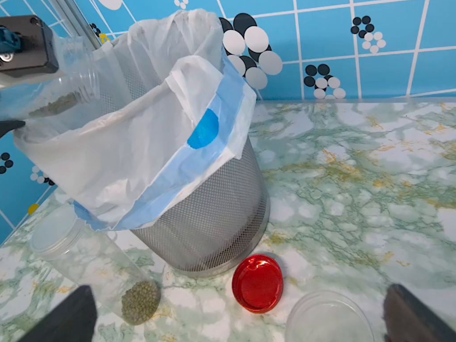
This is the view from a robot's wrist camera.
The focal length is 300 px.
Prompt: If the photo were rotated 180 degrees, would the red lid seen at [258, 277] be to the right or left of the jar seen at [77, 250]?
[A] right
[B] left
Response: B

Prompt: If the red lid were shoved straight toward the jar, which way would it slide in the camera's view, right or left?
[A] right
[B] left
Response: B

Prompt: If only the left half of the picture were kept, would the part of the white bag seen at [127, 151] be cropped out?
[A] no
[B] yes
Response: A

Prompt: Which side edge, left or right, would the white bag seen at [127, 151] leave the frame through if it took the shortest horizontal path out?
[A] right
[B] left
Response: B

